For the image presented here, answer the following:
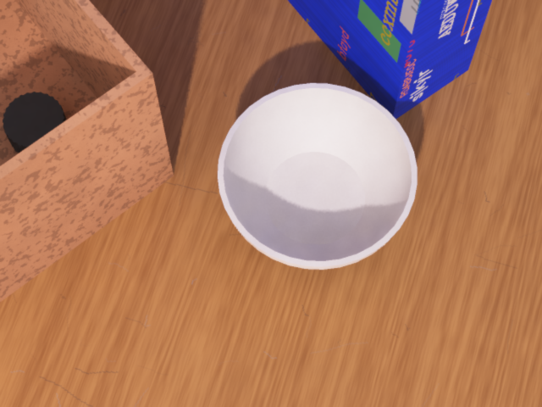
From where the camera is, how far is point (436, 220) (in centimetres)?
61.6

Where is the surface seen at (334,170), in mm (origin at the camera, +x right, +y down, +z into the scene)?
(35, -18, 622)

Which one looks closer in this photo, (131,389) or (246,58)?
(131,389)

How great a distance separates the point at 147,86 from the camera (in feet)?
1.71

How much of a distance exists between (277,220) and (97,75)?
125 mm

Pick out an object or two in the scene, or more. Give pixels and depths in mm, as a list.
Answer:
- bowl (317, 175): 621 mm

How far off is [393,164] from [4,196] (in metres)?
0.21

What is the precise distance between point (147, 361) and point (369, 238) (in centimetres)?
13.4

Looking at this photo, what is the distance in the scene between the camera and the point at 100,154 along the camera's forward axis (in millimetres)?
543

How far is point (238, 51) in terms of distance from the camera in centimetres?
65.5

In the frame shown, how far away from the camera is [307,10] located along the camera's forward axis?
25.52 inches

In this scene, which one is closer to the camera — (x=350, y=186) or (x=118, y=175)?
(x=118, y=175)

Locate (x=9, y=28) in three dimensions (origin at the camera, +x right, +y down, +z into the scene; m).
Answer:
(-0.154, -0.103, 0.657)

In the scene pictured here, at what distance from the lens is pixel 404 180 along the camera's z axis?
59.4cm

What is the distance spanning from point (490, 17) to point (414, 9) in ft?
0.49

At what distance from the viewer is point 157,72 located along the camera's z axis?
650 mm

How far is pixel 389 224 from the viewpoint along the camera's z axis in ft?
1.94
